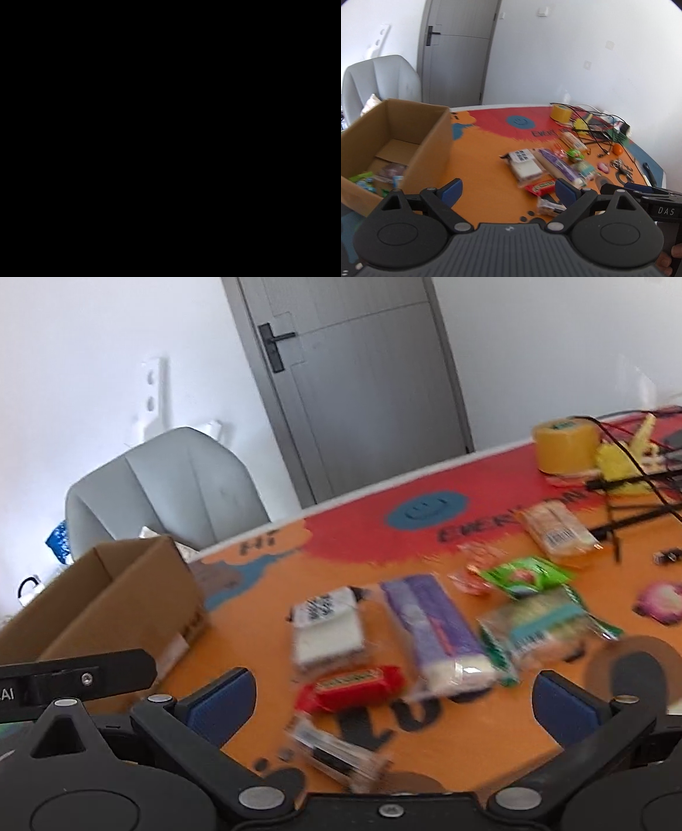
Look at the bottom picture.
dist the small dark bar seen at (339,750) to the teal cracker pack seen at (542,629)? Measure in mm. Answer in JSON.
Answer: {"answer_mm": 140}
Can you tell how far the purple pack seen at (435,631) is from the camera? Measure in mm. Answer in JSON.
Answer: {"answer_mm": 261}
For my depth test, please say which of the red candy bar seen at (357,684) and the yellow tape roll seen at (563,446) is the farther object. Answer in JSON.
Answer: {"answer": "yellow tape roll"}
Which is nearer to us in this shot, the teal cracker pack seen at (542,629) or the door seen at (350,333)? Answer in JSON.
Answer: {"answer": "teal cracker pack"}
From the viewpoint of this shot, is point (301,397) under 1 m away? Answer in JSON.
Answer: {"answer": false}
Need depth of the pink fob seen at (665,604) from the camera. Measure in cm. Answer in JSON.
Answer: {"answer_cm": 23.7}
